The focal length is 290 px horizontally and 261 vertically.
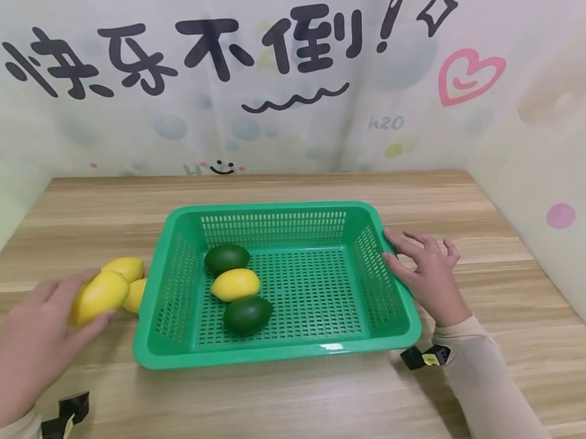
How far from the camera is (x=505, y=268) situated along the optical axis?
559 millimetres

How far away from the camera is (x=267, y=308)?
43.8 cm

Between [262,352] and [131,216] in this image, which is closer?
[262,352]

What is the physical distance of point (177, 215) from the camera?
462 mm

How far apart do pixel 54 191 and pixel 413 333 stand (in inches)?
30.05

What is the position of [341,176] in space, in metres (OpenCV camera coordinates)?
(0.123, -0.120, 0.738)

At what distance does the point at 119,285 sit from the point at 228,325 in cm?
15.7

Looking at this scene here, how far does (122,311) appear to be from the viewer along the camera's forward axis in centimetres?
45.4

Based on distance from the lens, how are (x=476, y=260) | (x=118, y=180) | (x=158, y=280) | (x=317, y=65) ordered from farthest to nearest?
1. (x=118, y=180)
2. (x=476, y=260)
3. (x=317, y=65)
4. (x=158, y=280)

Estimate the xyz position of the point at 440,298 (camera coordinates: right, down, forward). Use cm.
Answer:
(19.0, 11.2, 37.1)

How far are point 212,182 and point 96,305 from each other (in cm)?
40.6

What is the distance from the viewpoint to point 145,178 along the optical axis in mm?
696

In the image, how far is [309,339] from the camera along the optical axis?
0.44 meters

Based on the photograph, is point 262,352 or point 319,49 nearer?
point 262,352

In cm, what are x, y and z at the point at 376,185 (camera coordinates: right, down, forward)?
(20.7, -9.3, 71.9)

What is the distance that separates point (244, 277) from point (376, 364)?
9.57 inches

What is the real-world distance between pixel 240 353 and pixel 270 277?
179 millimetres

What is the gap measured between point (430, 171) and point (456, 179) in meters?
0.07

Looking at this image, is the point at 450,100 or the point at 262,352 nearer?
the point at 262,352

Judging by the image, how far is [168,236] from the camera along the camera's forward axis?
17.44 inches

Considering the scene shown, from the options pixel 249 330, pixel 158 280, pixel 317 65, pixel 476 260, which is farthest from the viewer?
pixel 476 260

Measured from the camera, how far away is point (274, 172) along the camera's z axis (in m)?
0.72

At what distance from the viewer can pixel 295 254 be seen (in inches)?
21.53
